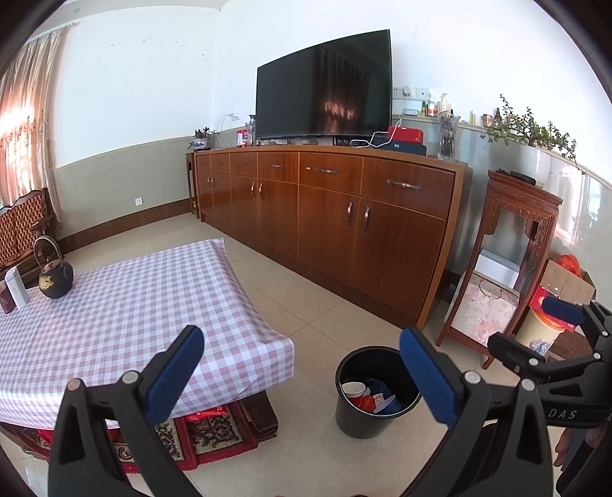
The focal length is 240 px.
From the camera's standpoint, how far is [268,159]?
130.1cm

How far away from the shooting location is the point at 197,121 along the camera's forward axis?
2358 mm

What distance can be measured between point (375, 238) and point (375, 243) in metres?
0.022

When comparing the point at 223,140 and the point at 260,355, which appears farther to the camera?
the point at 223,140

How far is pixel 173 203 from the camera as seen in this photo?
2.555 metres

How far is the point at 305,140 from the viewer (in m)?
1.446

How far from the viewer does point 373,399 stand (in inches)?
22.21

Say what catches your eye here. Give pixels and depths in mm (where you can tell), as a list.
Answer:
- checked tablecloth (125, 301): 455 mm
- black teapot (55, 281)
- flat-screen television (324, 83): 1125 mm
- leafy houseplant (531, 128)
- long wooden sideboard (328, 213): 1121 mm

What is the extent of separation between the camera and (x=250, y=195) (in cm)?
155.2

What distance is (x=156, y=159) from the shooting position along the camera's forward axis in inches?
86.17

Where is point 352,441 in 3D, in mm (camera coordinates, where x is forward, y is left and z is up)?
(560, -166, -569)

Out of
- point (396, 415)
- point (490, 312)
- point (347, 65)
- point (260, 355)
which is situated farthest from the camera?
point (347, 65)

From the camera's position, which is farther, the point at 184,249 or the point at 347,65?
the point at 347,65

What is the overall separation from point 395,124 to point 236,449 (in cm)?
154.2

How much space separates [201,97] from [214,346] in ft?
10.151

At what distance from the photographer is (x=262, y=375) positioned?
0.390 m

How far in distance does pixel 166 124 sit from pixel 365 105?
7.740ft

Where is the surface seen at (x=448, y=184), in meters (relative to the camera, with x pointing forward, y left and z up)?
(0.666, -0.522, 0.266)
